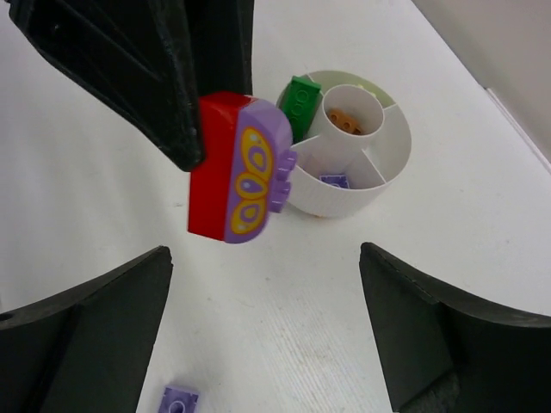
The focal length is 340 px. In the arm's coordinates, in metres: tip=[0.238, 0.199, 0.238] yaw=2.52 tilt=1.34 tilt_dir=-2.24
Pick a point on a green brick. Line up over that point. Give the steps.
Green brick: at (299, 103)
Spot straight below the gripper: (229, 322)
Offset right in the image ~ 0.055 m
Offset up in the image ~ 0.210 m
Image right, in the arm's axes = (cos(yaw), sin(yaw)) = (cos(2.52), sin(2.52)) = (-0.813, 0.582)
Image up, in the arm's axes = (-sin(yaw), cos(yaw)) = (-0.582, -0.813)
Move = offset right * image right + offset up * image up = 0.055 * (-0.813, 0.582) + 0.210 * (-0.582, -0.813) = (-0.167, -0.139) m
Goal = tip + move = (0.238, 0.199) + (-0.167, -0.139) = (0.071, 0.060) m
Distance to move = sqrt((-0.167)**2 + (-0.139)**2) = 0.217 m
Already lined up (within 0.02 m)? 0.217 >= 0.02, so no
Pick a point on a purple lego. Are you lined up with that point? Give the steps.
Purple lego: at (178, 400)
Spot straight below the gripper: (229, 322)
Offset right in the image ~ -0.041 m
Offset up in the image ~ -0.068 m
Image right, in the arm's axes = (cos(yaw), sin(yaw)) = (cos(2.52), sin(2.52)) = (-0.813, 0.582)
Image up, in the arm's axes = (-sin(yaw), cos(yaw)) = (-0.582, -0.813)
Move = offset right * image right + offset up * image up = -0.041 * (-0.813, 0.582) + (-0.068) * (-0.582, -0.813) = (0.073, 0.031) m
Goal = tip + move = (0.238, 0.199) + (0.073, 0.031) = (0.311, 0.230) m
Distance to move = sqrt(0.073**2 + 0.031**2) = 0.079 m
Lined up (within 0.02 m)? 0.079 >= 0.02, so no
